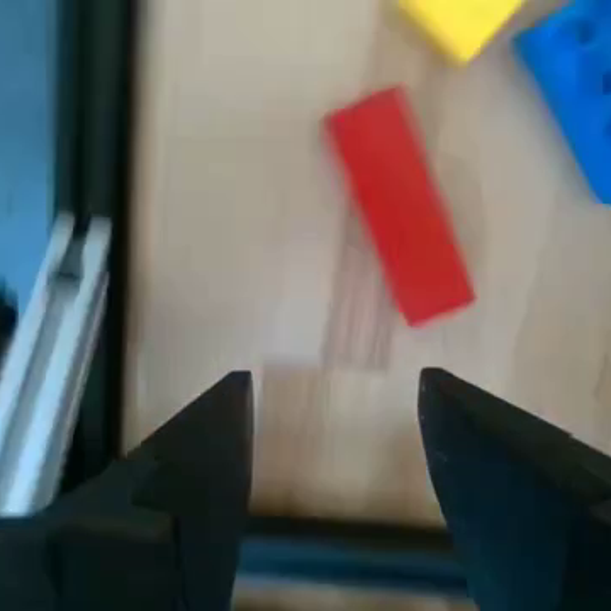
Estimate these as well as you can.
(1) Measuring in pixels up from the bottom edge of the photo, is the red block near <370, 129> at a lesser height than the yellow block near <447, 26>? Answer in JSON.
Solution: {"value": "yes"}
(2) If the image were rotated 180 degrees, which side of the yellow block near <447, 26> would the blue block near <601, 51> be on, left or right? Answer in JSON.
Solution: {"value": "left"}
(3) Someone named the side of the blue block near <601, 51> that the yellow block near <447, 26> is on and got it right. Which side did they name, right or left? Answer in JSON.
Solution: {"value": "left"}
